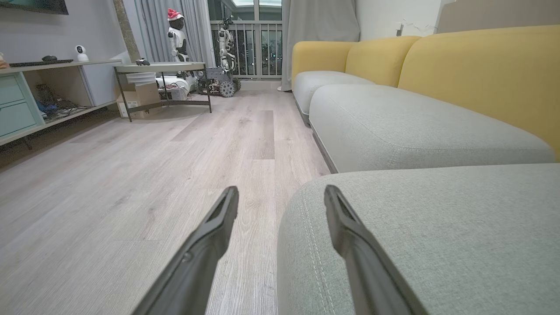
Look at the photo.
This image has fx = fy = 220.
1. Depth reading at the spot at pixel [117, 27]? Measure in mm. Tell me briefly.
Looks like 2368 mm.
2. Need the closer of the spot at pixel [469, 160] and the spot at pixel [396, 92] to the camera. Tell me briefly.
The spot at pixel [469, 160].
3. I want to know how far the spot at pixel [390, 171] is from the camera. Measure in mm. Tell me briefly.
The depth is 406 mm.
